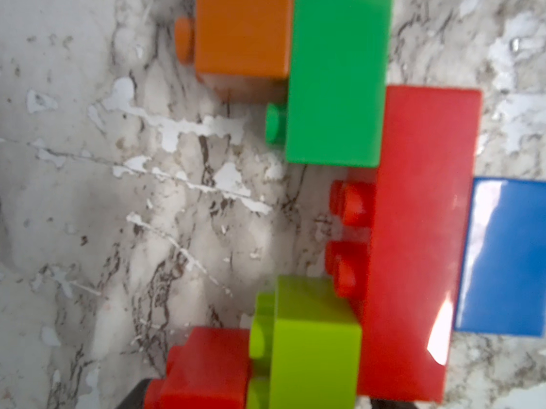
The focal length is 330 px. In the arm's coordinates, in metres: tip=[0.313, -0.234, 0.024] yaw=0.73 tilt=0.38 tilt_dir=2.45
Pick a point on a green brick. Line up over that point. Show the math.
Green brick: pixel (311, 340)
Spot straight below the gripper: (262, 393)
Error right in the picture: about 0.012 m
Error up in the picture: about 0.027 m
Picture right, in the arm's axes = (cos(yaw), sin(yaw)) = (cos(0.73), sin(0.73)) = (0.745, 0.667)
Picture up, in the arm's axes = (-sin(yaw), cos(yaw)) = (-0.667, 0.745)
Move = error right * picture right + error up * picture up = 0.012 * (0.745, 0.667) + 0.027 * (-0.667, 0.745) = (-0.009, 0.028) m
Target = tip + move = (0.313, -0.234) + (-0.009, 0.028) = (0.304, -0.206) m
Length of the move = sqrt((-0.009)^2 + 0.028^2) = 0.029 m
Lined up already (within 0.02 m)? 0.029 >= 0.02, so no
